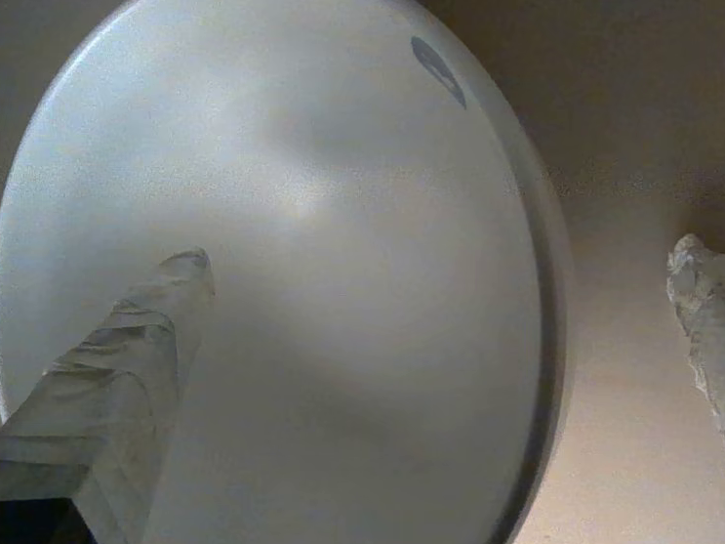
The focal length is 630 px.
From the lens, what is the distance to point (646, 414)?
0.378 ft

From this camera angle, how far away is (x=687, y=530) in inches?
4.30

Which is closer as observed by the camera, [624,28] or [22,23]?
[624,28]

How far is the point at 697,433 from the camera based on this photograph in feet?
0.364

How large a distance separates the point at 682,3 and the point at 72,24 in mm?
168

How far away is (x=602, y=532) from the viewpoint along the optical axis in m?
0.117

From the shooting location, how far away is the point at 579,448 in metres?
0.121

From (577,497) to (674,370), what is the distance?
1.24 inches

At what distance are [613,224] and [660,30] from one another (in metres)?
0.037

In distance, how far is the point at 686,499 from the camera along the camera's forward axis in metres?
0.110

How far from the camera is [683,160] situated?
0.375ft

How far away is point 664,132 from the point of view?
0.116 m

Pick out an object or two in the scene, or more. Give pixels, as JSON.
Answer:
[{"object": "dish", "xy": [276, 290]}]

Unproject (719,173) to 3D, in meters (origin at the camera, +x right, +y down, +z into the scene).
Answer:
(0.065, -0.018, 0.111)

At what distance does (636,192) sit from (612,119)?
1.5cm

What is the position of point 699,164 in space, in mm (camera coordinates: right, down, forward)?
(62, -20, 113)
